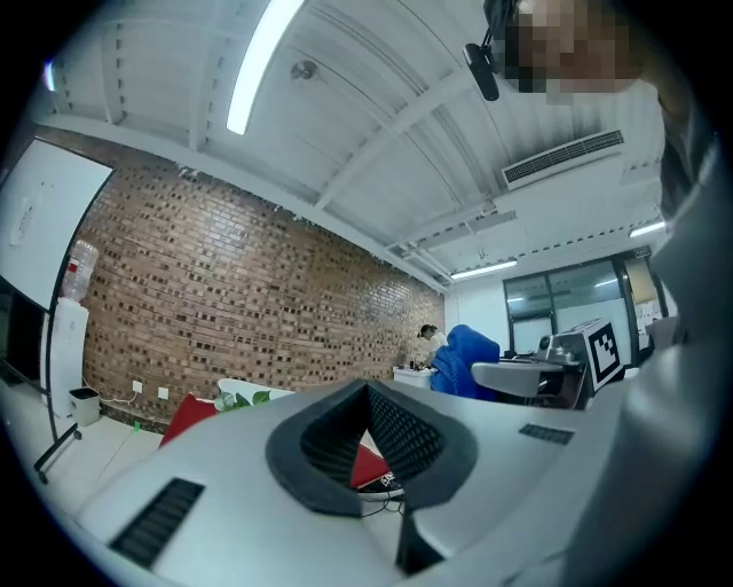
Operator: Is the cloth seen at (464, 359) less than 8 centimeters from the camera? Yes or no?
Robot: No.
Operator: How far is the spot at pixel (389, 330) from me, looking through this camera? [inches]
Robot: 116.4 inches.
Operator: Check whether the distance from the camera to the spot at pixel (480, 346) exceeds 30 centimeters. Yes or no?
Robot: No.
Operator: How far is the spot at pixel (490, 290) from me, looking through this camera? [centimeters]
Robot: 385.5 centimeters.
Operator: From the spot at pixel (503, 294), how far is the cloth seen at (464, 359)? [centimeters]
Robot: 470.0 centimeters.
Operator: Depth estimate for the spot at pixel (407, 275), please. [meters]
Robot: 3.619 meters.
